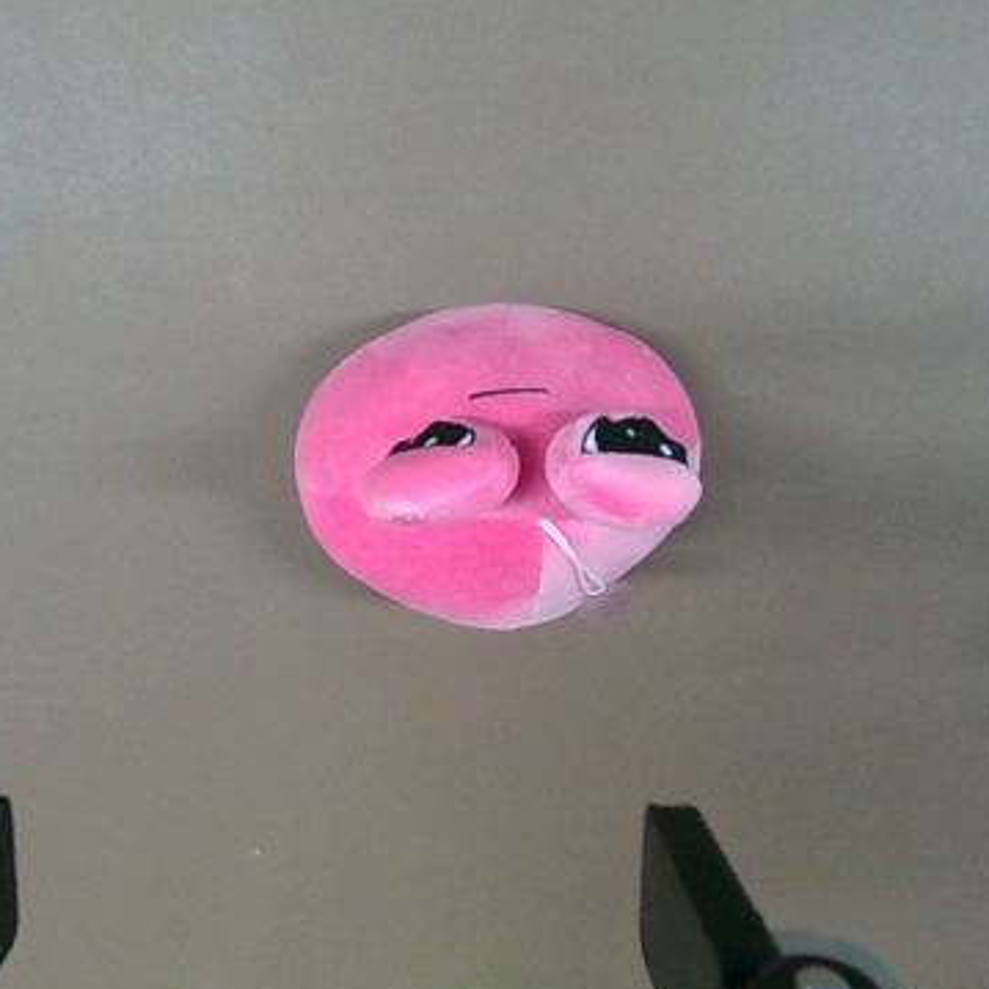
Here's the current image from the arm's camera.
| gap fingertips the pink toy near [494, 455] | 25.0 cm |
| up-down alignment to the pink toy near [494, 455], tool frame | 4.6 cm up |
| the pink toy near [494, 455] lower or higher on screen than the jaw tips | higher |
